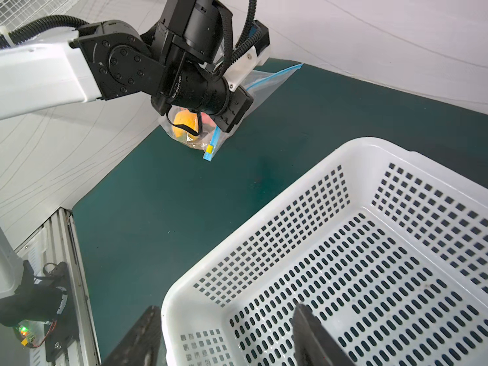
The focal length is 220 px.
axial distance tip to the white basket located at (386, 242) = 18.7 cm
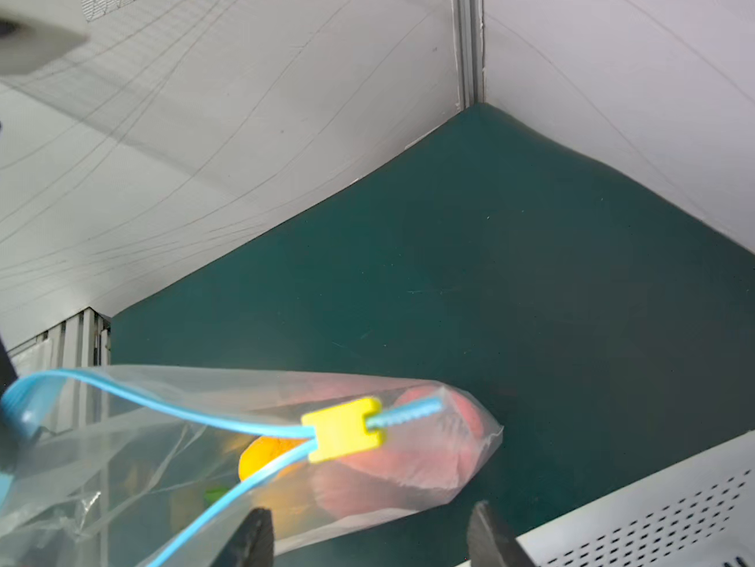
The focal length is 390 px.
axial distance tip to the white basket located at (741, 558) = 11.2 cm
